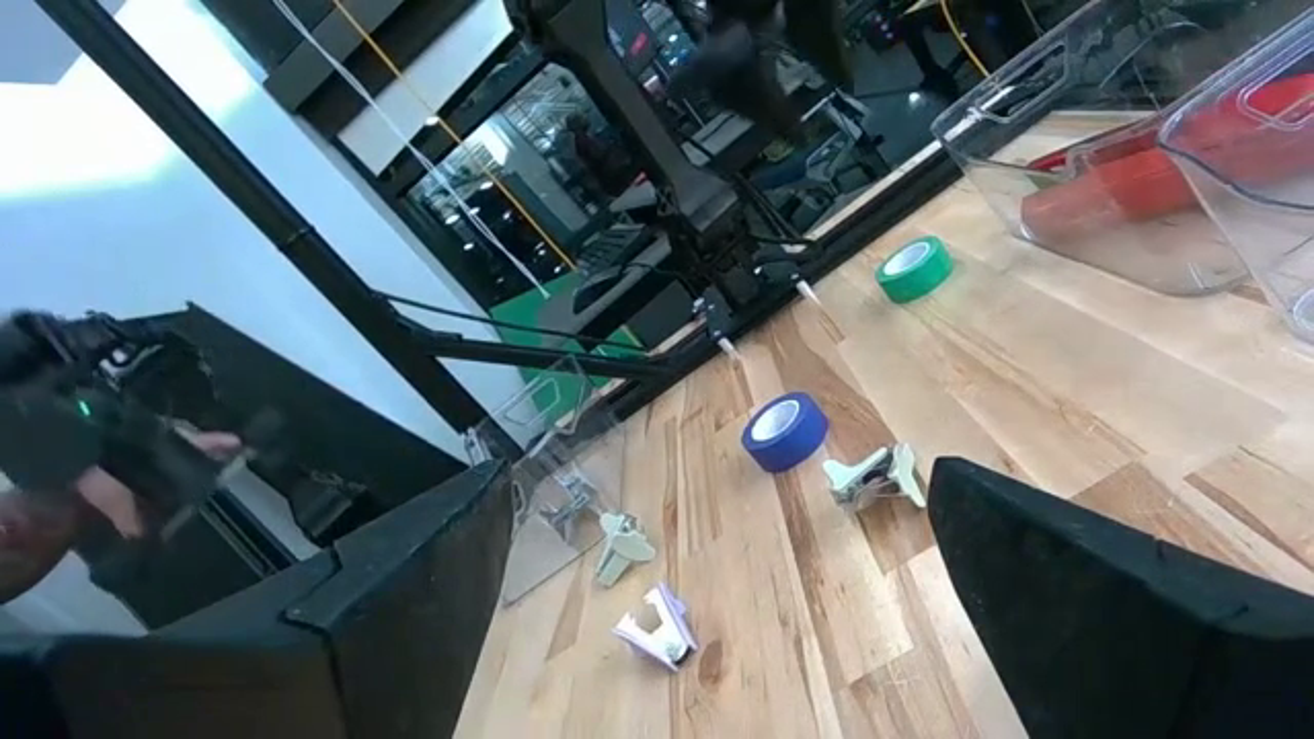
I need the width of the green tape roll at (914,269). Just about 5.9 cm.
